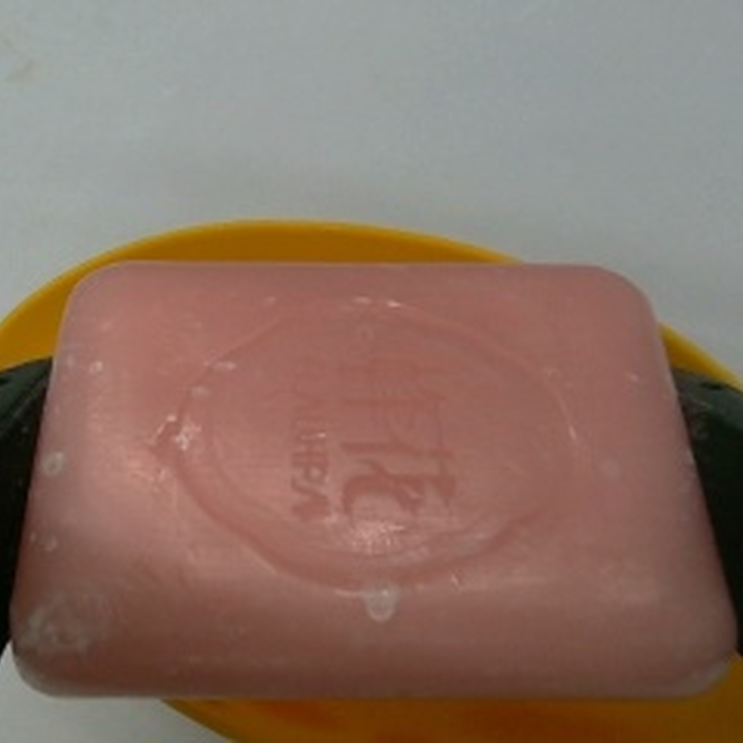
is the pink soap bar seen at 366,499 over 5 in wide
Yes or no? no
